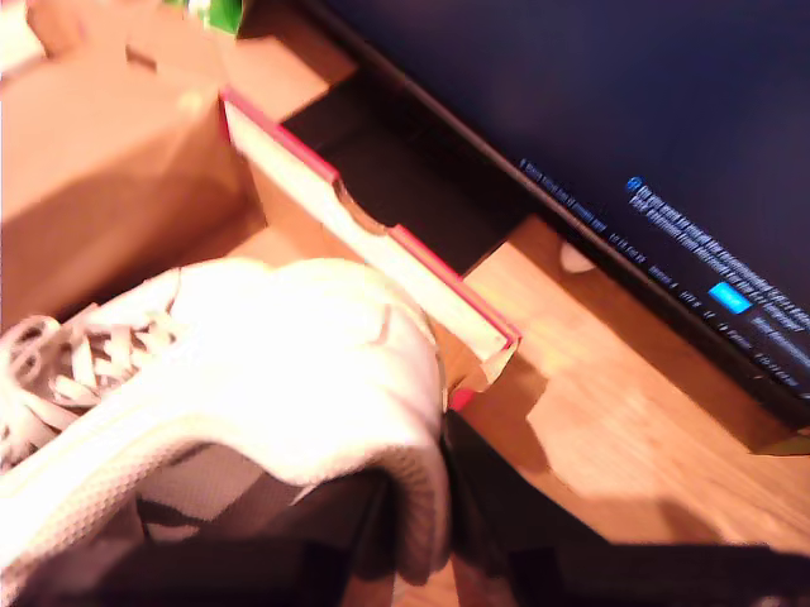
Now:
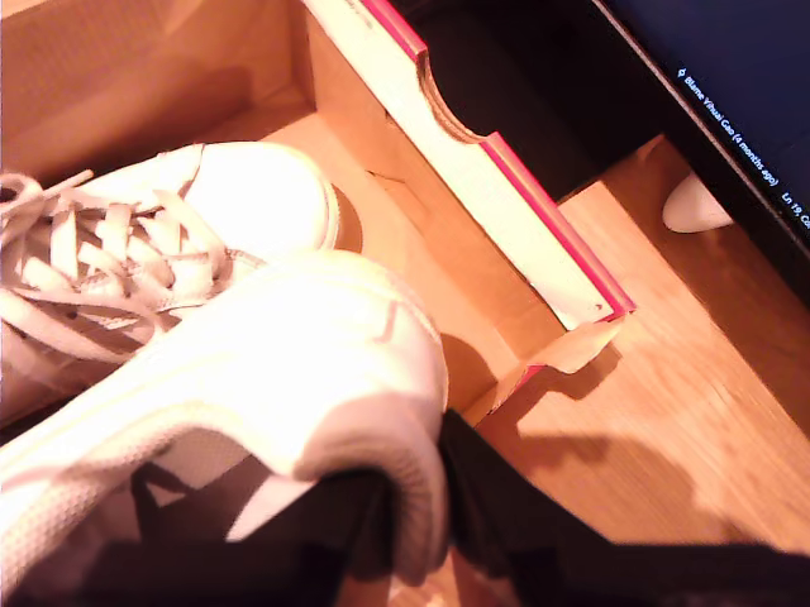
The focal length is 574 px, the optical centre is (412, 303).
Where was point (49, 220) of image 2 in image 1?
[69, 346]
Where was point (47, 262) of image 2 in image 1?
[72, 378]
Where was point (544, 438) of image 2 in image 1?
hidden
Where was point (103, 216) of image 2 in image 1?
[108, 337]
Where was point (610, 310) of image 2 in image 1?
[505, 340]
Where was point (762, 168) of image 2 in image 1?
[592, 219]
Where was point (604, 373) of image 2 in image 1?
[536, 395]
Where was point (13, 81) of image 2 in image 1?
[30, 247]
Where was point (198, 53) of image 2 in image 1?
[167, 201]
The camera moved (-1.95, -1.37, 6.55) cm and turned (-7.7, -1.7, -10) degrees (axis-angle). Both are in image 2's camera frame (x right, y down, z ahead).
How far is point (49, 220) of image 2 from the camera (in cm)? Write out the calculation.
Same point in image 1: (69, 346)
Lens distortion: small
Corrected for the turn = (69, 346) rotated by (7.7, 1.7, 10) degrees = (94, 211)
Shift in x = 94 - 49 = 45 px
Pixels from centre = 94 - 412 = -318 px
Depth = (focal length × move right - pixels from centre × move ahead) / shift = (574 × (-1.95) - (-318) × 6.55) / 45 = (-1119.3 - (-2082.9)) / 45 = 963.6 / 45 = 21.4 cm
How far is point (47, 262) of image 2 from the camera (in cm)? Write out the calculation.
Same point in image 1: (72, 378)
Lens distortion: small
Corrected for the turn = (72, 378) rotated by (7.7, 1.7, 10) degrees = (94, 243)
Shift in x = 94 - 47 = 47 px
Pixels from centre = 94 - 412 = -318 px
Depth = (focal length × move right - pixels from centre × move ahead) / shift = (574 × (-1.95) - (-318) × 6.55) / 47 = (-1119.3 - (-2082.9)) / 47 = 963.6 / 47 = 20.5 cm
